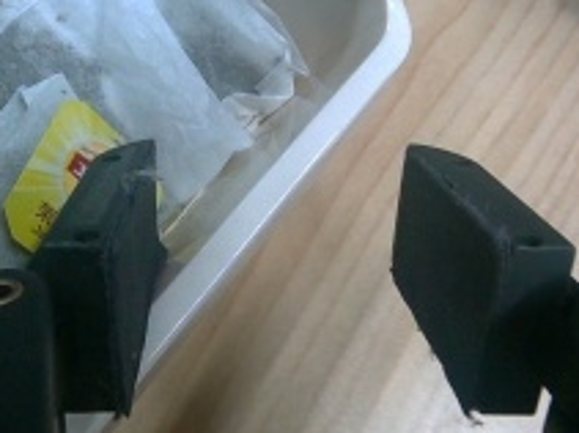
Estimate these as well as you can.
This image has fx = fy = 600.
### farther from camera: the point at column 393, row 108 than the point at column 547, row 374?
Yep.

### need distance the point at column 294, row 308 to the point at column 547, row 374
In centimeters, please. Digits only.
8.8

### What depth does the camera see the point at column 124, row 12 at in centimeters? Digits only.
11.9

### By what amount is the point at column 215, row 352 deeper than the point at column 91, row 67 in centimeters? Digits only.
4.0

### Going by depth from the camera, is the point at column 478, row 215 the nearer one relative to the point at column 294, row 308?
Yep.

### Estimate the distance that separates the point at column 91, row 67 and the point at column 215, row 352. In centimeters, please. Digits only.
7.9

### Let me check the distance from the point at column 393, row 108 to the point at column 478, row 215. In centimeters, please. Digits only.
11.9

